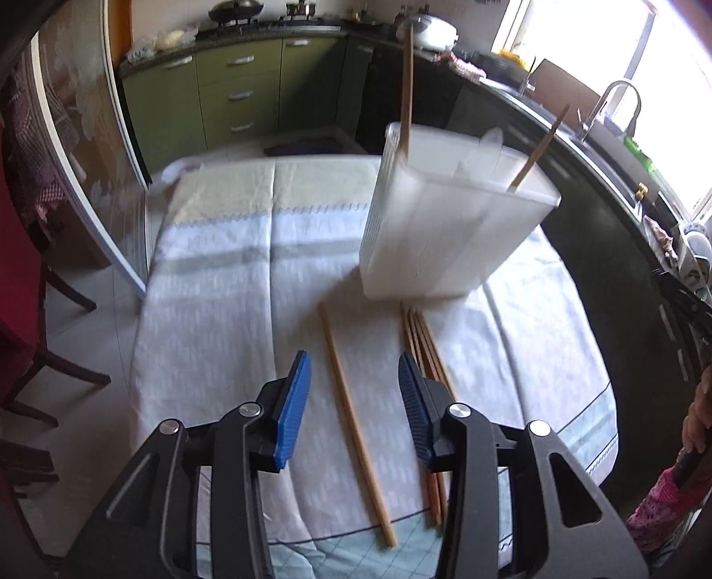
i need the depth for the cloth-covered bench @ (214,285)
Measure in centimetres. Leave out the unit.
25.8
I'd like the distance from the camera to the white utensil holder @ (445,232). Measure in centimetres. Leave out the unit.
18.8
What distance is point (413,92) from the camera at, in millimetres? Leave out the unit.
983
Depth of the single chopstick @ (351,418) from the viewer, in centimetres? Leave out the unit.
21.6
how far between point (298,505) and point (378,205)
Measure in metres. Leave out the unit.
0.252
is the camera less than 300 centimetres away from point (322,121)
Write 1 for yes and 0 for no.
1
